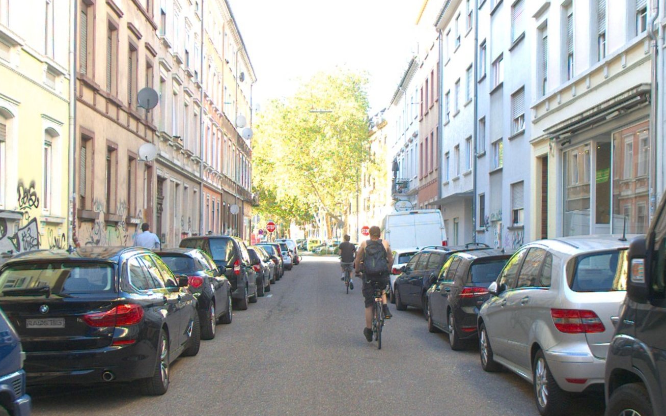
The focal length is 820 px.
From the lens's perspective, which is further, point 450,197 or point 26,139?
point 450,197

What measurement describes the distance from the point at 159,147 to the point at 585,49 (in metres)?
16.7

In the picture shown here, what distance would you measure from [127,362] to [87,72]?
50.7 ft

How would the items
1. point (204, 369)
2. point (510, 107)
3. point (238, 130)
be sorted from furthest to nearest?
point (238, 130) → point (510, 107) → point (204, 369)

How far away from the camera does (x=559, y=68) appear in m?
20.7

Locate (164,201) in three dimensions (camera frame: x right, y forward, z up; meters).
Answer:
(-6.56, 32.01, 0.24)

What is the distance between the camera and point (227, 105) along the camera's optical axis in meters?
52.4

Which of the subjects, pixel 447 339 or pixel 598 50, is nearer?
pixel 447 339

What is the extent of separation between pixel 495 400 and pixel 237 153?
166ft

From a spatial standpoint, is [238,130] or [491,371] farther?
[238,130]

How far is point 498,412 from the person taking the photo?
7.65 meters

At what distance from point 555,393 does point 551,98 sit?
1506 centimetres

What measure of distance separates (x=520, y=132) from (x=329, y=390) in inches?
686

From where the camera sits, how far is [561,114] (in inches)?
803

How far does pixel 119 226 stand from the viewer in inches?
947

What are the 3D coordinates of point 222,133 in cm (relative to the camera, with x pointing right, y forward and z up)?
(-663, 4962, 429)

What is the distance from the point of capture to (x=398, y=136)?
62.9 m

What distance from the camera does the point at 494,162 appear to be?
2899cm

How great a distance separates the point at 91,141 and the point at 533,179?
1206 centimetres

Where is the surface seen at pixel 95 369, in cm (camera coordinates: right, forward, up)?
(-217, 746, -141)

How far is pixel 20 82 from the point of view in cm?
1627

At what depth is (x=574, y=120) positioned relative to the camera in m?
18.6

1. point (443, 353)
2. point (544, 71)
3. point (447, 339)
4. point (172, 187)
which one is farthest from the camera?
point (172, 187)
